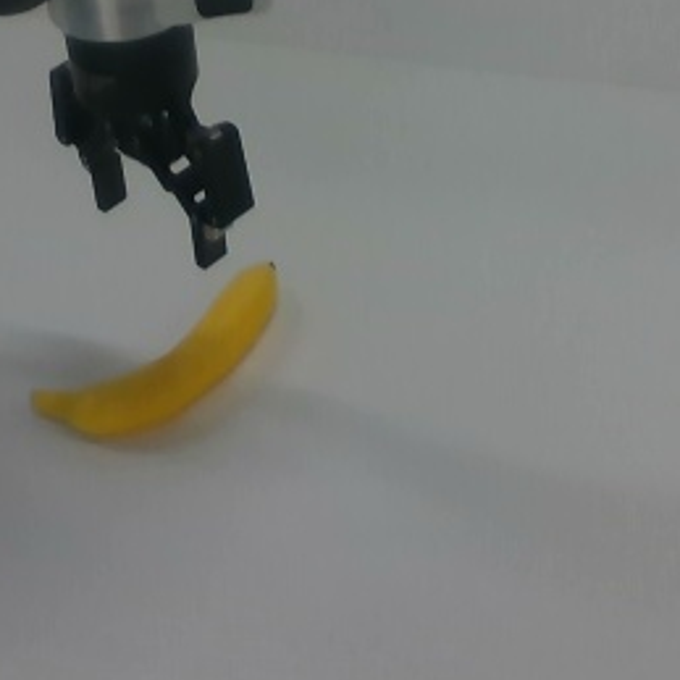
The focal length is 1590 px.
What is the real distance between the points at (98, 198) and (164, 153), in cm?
10.1
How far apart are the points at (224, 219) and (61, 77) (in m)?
0.141
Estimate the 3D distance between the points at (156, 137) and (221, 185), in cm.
5.0
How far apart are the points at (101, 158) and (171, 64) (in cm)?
13.1
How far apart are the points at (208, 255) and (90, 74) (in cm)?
14.1
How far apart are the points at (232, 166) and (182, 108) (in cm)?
4.4
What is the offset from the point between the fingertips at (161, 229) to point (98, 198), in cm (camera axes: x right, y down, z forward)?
-4.0, -1.9, 1.6
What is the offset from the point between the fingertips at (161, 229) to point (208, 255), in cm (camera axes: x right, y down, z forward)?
2.9, 1.3, -4.2
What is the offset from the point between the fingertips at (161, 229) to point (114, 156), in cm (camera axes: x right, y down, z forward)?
-3.0, -4.6, 1.2
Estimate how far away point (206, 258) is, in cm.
96.4
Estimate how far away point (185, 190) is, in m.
0.935
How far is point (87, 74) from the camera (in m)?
0.902
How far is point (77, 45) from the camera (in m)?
0.893
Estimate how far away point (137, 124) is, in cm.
93.8
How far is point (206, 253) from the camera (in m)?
0.962
